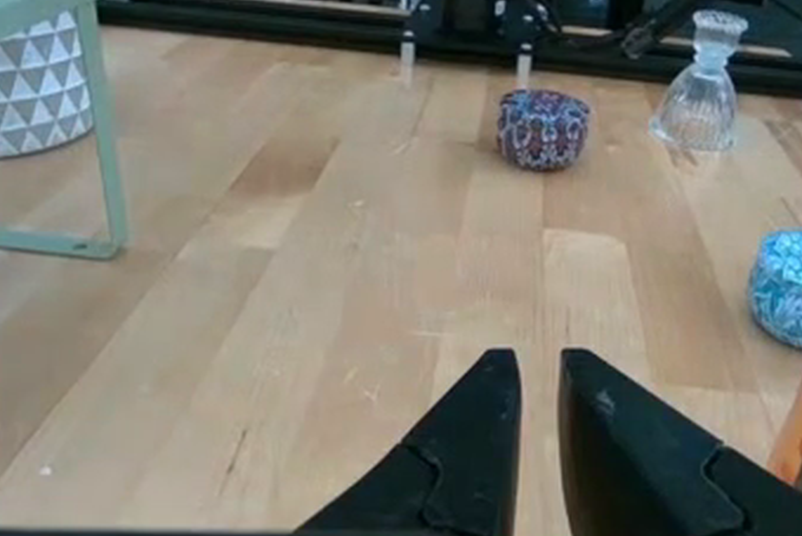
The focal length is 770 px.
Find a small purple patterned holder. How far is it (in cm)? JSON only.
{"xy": [546, 119], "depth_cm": 50.6}
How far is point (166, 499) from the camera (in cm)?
26.5
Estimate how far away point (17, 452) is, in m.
0.277
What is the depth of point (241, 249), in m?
0.409
